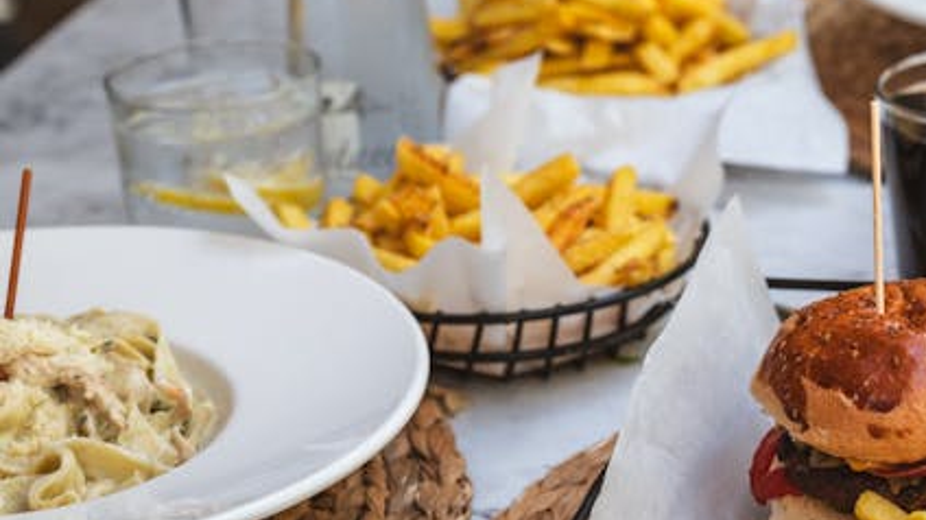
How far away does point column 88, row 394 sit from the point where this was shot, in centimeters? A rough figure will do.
roughly 159 centimeters
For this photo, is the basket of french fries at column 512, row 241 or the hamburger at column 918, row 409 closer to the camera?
the hamburger
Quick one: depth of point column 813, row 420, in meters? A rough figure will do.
roughly 1.46 meters
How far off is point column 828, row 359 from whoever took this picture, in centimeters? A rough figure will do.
roughly 146 centimeters
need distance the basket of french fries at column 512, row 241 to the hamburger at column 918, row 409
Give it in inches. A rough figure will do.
roughly 12 inches
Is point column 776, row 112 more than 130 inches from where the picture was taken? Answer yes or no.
no
